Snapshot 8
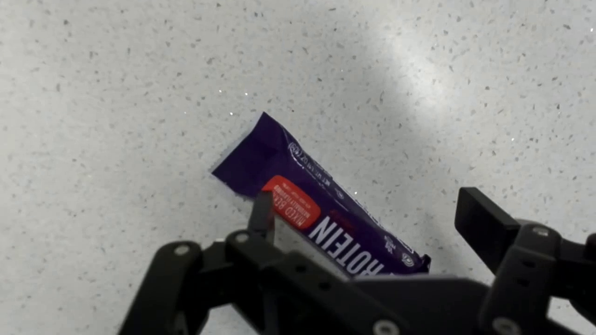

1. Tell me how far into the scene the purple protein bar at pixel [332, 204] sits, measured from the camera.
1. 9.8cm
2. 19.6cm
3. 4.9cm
2.
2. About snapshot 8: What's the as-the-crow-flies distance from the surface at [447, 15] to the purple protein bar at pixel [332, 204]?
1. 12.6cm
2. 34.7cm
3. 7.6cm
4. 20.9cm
1.
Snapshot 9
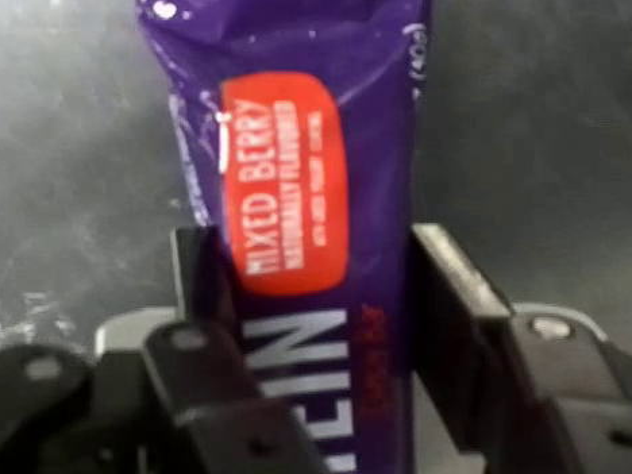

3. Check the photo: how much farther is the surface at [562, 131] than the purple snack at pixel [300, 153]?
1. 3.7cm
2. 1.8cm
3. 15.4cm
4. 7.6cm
1.
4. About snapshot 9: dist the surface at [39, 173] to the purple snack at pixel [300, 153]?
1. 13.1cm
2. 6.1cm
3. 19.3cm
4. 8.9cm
2.
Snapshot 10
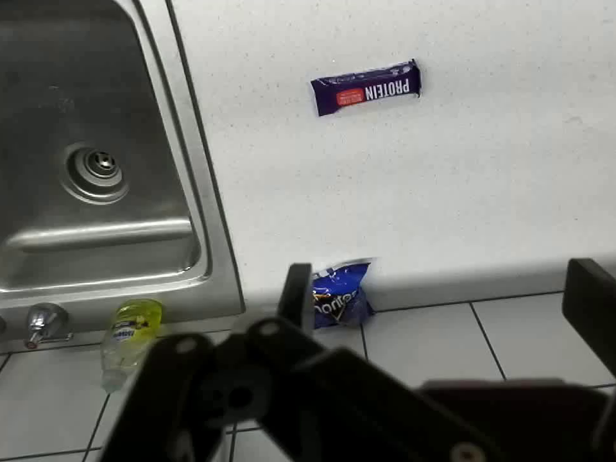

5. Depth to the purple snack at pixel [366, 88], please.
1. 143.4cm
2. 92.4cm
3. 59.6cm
3.
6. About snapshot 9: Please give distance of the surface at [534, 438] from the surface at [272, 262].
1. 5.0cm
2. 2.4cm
1.
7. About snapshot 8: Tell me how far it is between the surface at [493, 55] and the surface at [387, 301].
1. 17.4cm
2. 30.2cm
1.
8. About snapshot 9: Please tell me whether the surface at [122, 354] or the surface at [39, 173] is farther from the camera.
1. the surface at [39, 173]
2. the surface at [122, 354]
1.
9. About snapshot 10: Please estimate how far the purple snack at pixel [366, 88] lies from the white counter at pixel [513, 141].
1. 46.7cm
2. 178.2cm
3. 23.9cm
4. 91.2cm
3.
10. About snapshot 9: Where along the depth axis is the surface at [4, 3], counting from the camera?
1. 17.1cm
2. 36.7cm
1.
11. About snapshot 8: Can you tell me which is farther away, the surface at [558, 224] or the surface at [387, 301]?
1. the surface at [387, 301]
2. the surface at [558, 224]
2.
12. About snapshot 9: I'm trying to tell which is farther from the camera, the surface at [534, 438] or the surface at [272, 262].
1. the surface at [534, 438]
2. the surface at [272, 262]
2.
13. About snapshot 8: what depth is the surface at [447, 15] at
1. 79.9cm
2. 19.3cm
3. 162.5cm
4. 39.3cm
2.
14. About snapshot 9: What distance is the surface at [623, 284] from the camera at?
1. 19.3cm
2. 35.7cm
1.
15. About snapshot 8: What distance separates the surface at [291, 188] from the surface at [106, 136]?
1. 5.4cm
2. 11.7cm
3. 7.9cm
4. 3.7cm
2.
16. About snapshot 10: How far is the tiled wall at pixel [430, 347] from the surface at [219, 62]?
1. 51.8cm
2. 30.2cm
1.
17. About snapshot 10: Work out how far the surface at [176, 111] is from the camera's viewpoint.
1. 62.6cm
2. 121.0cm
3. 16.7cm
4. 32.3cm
1.
